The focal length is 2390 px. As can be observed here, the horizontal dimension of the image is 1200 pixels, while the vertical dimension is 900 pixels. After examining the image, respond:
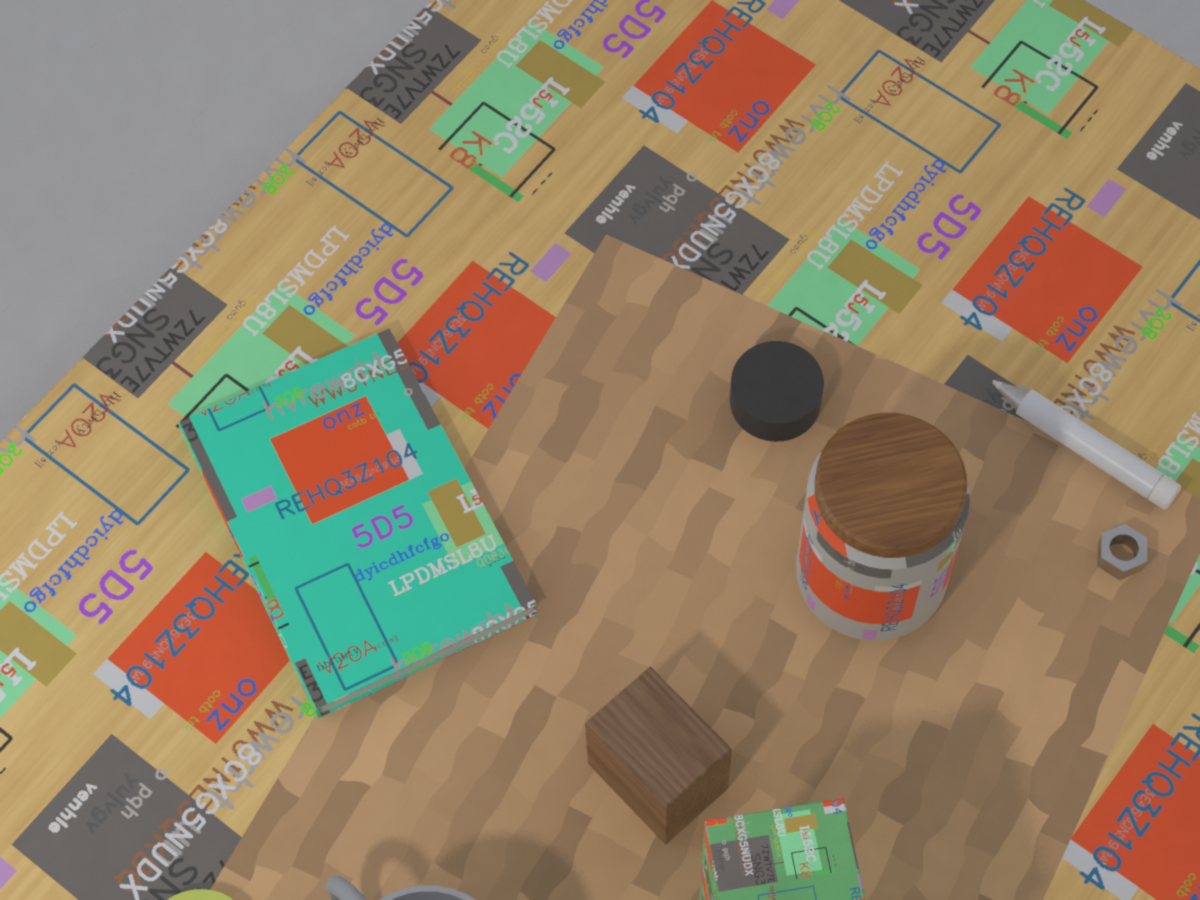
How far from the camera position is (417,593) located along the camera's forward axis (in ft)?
4.427

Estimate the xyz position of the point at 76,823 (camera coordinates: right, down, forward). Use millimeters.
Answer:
(-287, 205, 1311)

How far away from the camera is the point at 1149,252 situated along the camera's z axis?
1.454 m

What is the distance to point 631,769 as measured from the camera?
124.5 cm

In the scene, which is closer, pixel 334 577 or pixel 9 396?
pixel 334 577

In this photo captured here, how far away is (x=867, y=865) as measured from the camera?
129.2 cm

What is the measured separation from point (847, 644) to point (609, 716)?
16.5 cm

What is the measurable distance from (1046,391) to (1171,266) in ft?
0.387

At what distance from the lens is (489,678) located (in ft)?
4.405

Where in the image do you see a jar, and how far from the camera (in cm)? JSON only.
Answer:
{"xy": [881, 526], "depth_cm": 123.7}

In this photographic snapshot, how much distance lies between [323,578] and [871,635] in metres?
0.311

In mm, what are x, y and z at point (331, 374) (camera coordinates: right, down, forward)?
(-159, -45, 1411)

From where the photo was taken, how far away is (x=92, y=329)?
243.0 cm

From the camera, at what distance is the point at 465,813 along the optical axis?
1309 mm

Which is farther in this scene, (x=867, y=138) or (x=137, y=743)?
(x=867, y=138)

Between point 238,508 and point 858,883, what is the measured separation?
0.452m

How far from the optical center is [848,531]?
123.7 centimetres

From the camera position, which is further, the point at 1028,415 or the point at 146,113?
the point at 146,113

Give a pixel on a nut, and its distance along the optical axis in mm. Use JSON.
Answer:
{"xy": [1128, 540], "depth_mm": 1364}
